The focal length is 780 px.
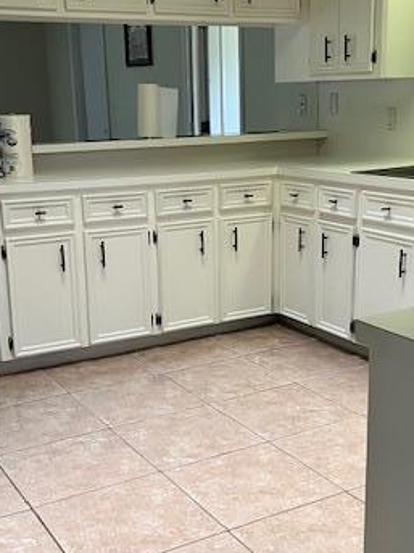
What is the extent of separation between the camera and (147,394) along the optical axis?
11.4ft

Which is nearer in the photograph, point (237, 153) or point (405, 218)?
point (405, 218)

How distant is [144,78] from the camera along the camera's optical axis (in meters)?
4.41

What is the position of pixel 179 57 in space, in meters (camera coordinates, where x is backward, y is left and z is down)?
(-4.46, 0.15, -1.23)

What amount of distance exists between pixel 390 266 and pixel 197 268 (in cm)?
105

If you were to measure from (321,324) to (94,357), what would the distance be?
1173 mm

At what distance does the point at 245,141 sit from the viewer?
462 centimetres

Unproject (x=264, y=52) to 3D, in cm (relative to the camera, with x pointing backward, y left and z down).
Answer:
(-469, -35, -133)

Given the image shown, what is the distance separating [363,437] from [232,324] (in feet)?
4.86

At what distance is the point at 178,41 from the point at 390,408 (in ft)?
11.5

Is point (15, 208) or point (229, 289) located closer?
point (15, 208)

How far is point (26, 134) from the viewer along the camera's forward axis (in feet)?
12.6

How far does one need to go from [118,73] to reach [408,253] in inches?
79.7

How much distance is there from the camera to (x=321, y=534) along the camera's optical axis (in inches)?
91.5

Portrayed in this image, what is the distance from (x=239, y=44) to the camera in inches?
182

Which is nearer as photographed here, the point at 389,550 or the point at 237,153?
the point at 389,550

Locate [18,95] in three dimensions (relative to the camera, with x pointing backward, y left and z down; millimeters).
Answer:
(-4551, 1080, -1033)

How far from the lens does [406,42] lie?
3908 mm

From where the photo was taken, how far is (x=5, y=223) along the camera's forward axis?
3556mm

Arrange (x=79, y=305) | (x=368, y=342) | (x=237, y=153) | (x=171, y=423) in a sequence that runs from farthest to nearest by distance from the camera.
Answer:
(x=237, y=153)
(x=79, y=305)
(x=171, y=423)
(x=368, y=342)

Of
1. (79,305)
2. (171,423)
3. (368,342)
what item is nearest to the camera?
(368,342)

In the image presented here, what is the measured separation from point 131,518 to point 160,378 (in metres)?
1.26

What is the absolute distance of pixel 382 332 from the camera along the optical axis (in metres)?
1.31
